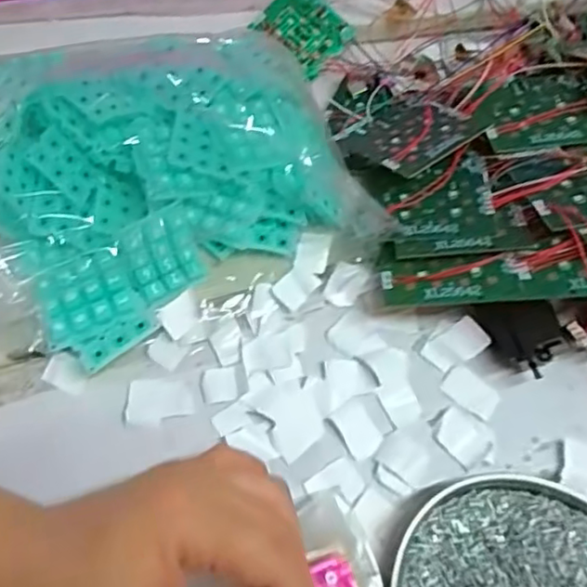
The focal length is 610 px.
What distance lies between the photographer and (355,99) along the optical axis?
469 millimetres

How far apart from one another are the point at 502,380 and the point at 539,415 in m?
0.025

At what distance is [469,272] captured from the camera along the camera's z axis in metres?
0.386

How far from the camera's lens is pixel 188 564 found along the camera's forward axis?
0.796ft

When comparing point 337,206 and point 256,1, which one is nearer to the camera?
point 337,206

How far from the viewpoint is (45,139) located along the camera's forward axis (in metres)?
0.367

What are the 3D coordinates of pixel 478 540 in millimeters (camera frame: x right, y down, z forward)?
(87, 120, 361)

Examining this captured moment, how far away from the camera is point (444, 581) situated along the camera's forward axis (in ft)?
1.148

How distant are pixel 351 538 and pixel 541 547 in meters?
0.097

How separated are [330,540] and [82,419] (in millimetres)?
149

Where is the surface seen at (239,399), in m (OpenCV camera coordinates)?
(-0.035, 0.060, 0.375)

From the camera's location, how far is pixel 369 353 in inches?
15.80

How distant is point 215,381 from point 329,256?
11.3cm

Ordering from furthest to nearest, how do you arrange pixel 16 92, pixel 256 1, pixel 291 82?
pixel 256 1, pixel 291 82, pixel 16 92

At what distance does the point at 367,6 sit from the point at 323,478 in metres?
0.383

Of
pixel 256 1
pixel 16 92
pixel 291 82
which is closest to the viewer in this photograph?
pixel 16 92

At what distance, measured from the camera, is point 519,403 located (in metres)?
0.405

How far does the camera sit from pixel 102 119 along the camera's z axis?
37.4 cm

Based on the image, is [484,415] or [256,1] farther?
[256,1]

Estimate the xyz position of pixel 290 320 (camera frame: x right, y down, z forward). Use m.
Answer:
(-0.005, 0.015, 0.401)

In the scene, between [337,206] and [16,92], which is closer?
[16,92]

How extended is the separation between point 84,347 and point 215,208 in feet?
0.395

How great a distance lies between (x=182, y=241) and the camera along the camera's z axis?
0.382 meters
